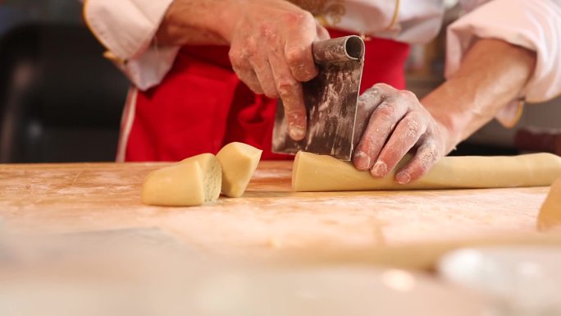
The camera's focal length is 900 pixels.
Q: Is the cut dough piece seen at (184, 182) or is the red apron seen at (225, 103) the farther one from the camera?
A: The red apron.
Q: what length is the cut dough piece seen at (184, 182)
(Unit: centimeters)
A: About 7.9 cm.
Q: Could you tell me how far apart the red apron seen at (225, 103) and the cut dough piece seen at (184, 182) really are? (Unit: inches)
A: About 12.8 in.
